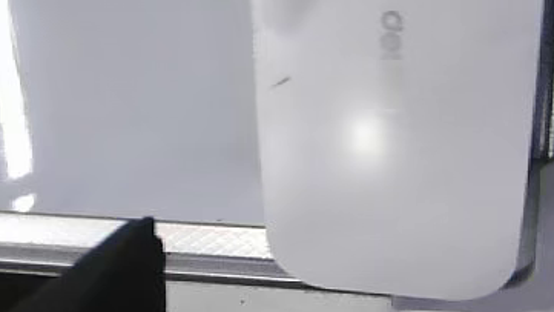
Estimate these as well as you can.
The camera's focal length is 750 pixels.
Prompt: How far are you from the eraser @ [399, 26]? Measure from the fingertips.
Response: 55 mm

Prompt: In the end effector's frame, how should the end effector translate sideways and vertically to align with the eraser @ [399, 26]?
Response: right by 7 mm, up by 24 mm

